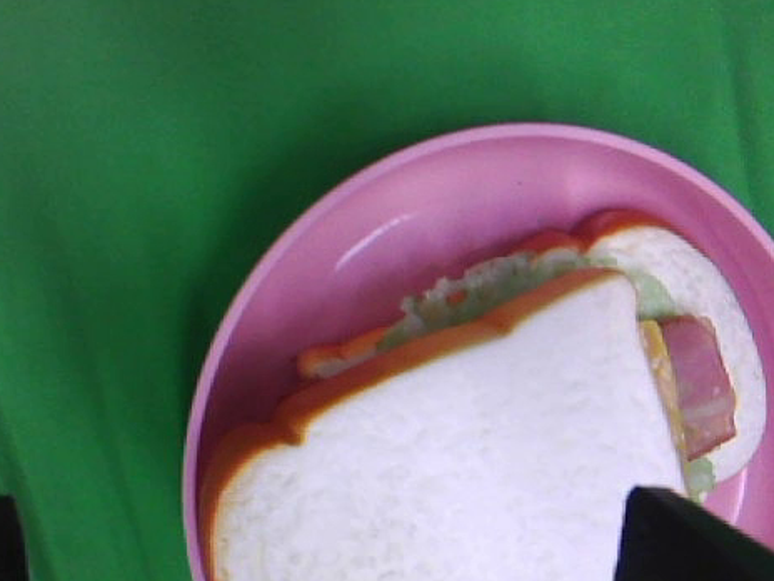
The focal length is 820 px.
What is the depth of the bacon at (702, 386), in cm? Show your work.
True span ≈ 4.1 cm
Endpoints: (689, 316), (714, 445)
Span in pixels = √((714 - 689)² + (445 - 316)²) = 131 px
Depth = focal length · true span / span in pixels = 820 · 4.1 / 131 = 25.7 cm
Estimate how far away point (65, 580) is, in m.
0.253
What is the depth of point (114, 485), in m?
0.253
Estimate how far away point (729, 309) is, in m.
0.259
